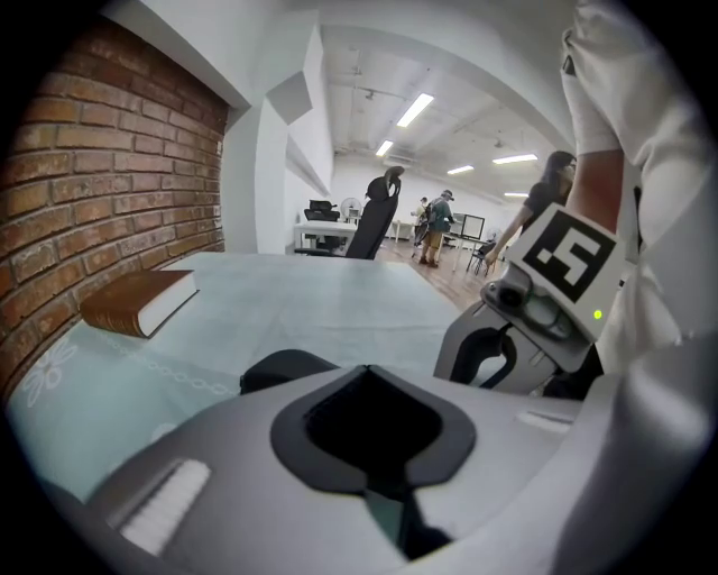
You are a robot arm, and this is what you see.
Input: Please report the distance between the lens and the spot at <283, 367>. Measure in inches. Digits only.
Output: 4.5
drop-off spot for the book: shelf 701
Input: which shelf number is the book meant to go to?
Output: shelf 701
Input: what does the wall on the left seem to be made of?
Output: reddish-brown brick
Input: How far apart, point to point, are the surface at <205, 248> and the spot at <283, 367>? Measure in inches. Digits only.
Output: 32.9
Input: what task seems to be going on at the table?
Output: handling a book with grippers, it seems
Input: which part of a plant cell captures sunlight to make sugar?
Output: the chloroplast
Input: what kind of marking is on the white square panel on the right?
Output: a black and white square code marker
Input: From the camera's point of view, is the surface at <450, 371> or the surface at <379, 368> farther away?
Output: surface at <450, 371>
